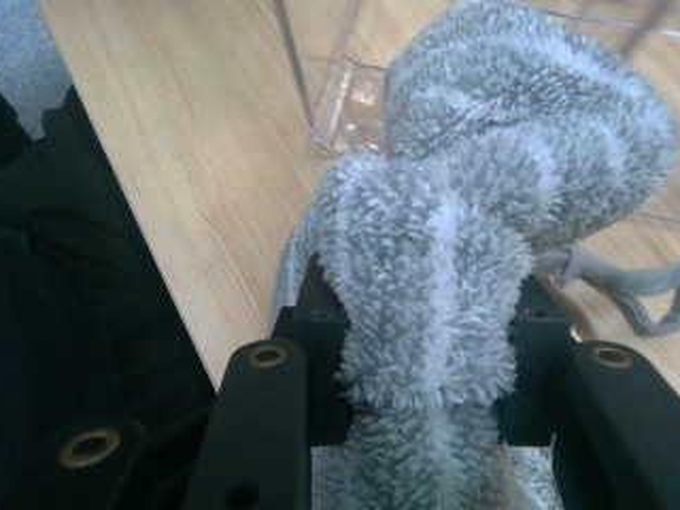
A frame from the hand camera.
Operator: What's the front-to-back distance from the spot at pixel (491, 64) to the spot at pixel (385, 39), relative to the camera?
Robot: 10.4 cm
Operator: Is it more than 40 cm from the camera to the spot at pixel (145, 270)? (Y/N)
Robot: N
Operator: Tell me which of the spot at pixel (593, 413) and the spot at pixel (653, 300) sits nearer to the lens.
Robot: the spot at pixel (593, 413)
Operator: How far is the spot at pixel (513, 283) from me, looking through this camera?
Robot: 7.7 cm
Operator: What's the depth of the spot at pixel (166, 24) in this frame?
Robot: 20.5 cm
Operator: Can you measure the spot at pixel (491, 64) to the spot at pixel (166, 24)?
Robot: 16.9 cm
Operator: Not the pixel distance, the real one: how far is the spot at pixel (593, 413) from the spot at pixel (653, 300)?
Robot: 11.9 cm
